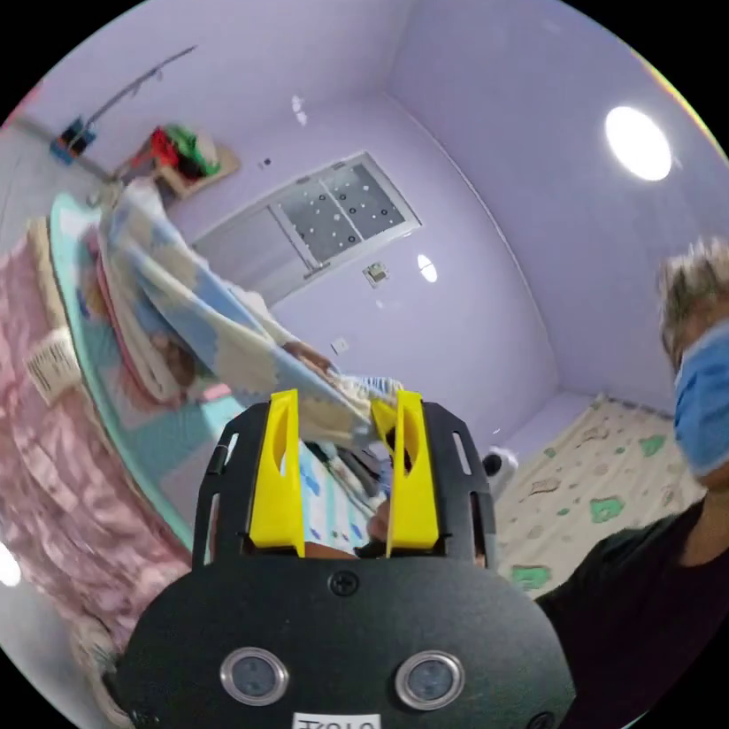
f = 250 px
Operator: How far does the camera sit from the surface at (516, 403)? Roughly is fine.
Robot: Approx. 10 ft.
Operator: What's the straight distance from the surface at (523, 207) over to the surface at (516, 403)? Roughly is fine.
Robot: Approx. 8 ft.
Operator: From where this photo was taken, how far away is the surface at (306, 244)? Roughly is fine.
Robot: Approx. 8 ft.
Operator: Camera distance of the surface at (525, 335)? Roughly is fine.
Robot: Approx. 9 ft.
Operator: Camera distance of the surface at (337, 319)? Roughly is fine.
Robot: Approx. 8 ft.
